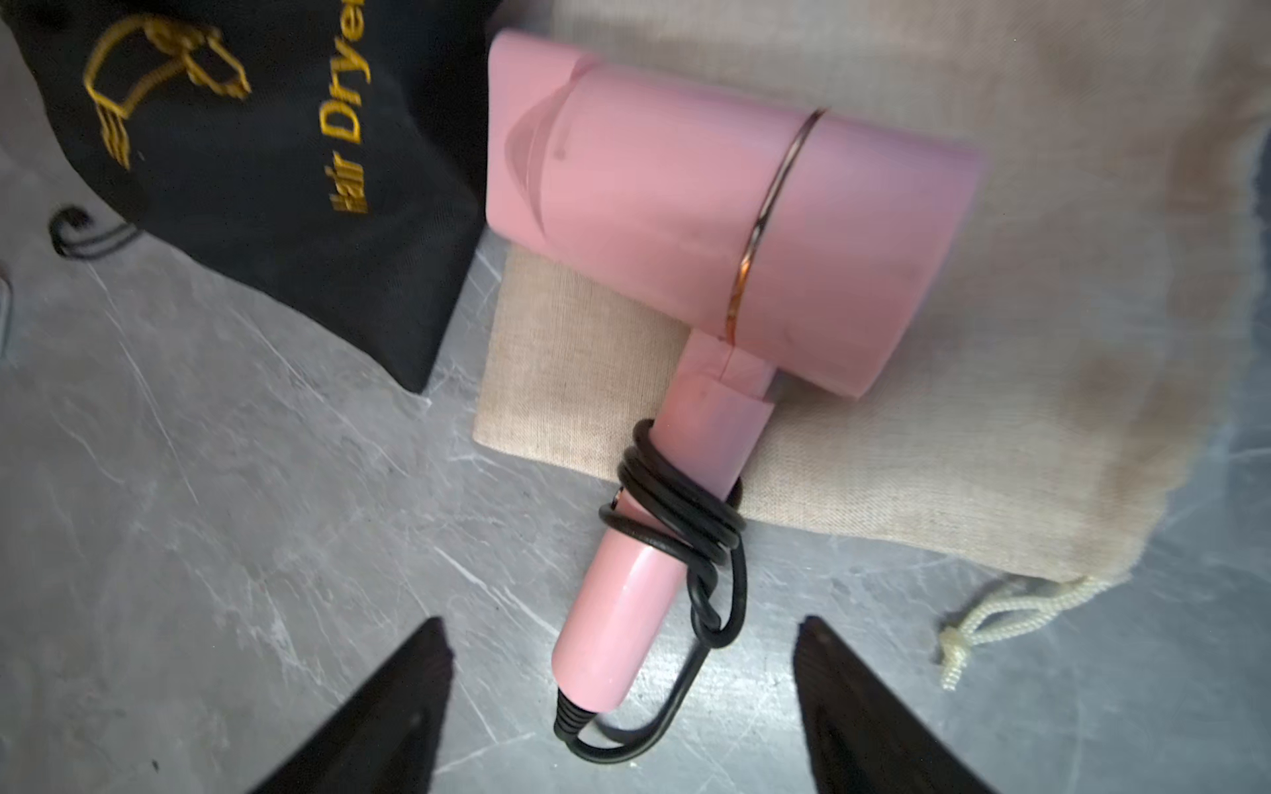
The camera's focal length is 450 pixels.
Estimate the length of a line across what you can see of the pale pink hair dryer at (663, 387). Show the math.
True size: about 22.4 cm
Endpoints: (570, 748), (739, 95)
Size in the image = sqrt((739 - 570)^2 + (748 - 95)^2) = 675 px
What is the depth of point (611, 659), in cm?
15.7
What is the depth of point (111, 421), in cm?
28.5
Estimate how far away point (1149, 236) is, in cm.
14.7
